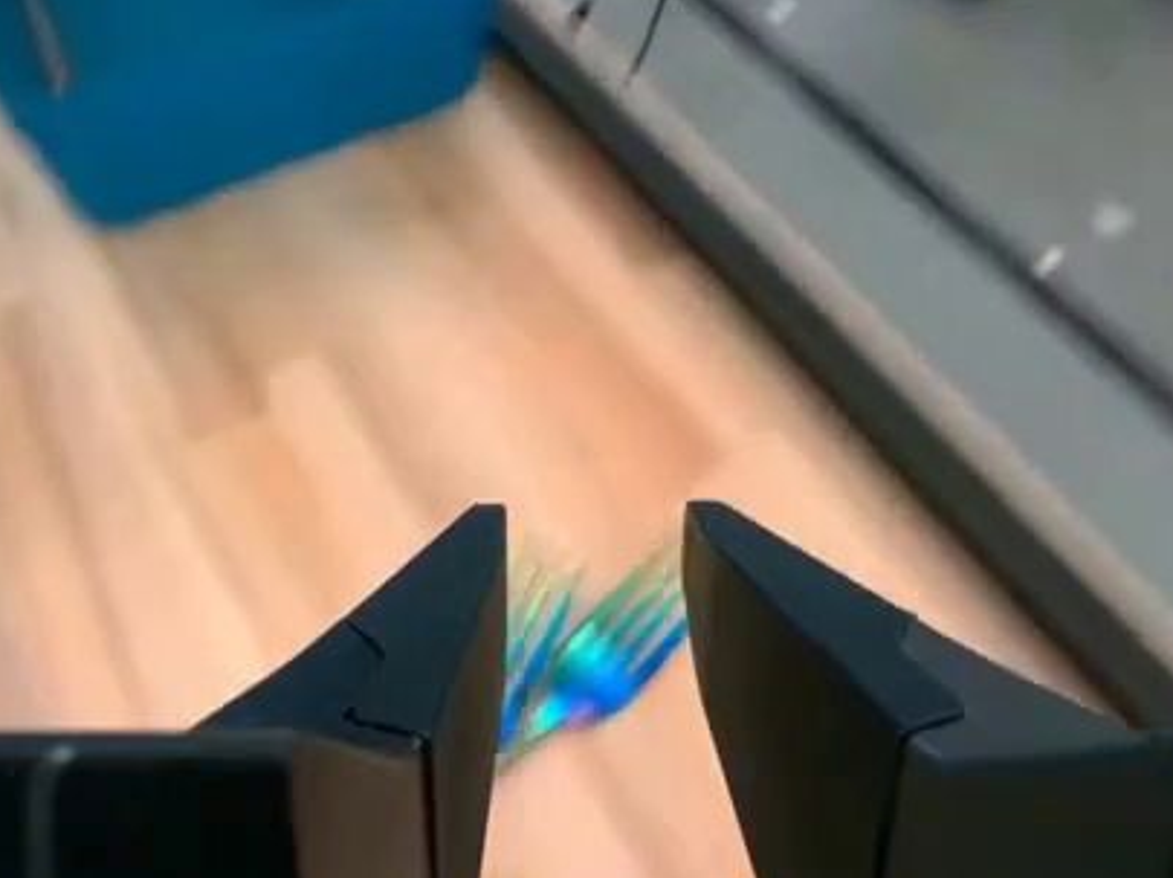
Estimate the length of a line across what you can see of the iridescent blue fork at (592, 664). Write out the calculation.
Physical span ~ 2.3 cm
Edges: (568, 640), (630, 701)
Span in the image = sqrt((630 - 568)**2 + (701 - 640)**2) = 87 px
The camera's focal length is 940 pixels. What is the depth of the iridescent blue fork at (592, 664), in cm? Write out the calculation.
Depth = focal length * physical span / span in the image = 940 * 2.3 / 87 = 24.9 cm
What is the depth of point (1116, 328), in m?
1.44
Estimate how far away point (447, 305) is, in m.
0.33
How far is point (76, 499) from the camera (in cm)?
28.2
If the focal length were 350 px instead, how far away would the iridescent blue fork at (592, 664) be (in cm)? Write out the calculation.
Depth = focal length * physical span / span in the image = 350 * 2.3 / 87 = 9.3 cm
